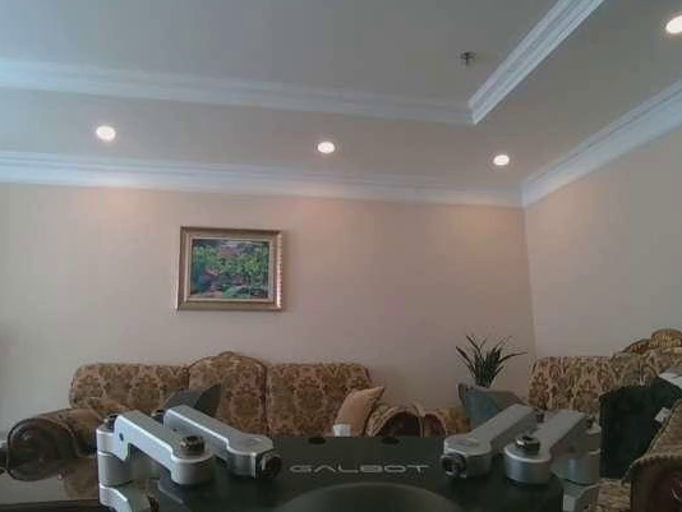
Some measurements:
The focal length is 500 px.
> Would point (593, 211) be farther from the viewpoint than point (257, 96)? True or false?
true
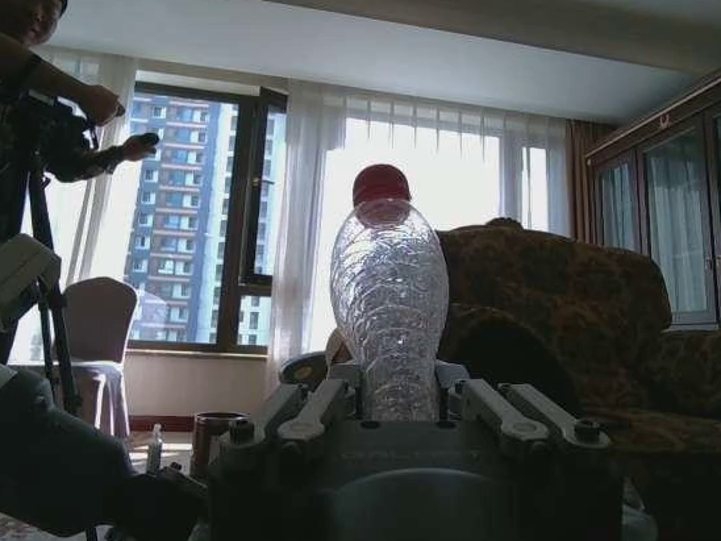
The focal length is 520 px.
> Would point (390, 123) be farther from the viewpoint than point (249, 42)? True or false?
true
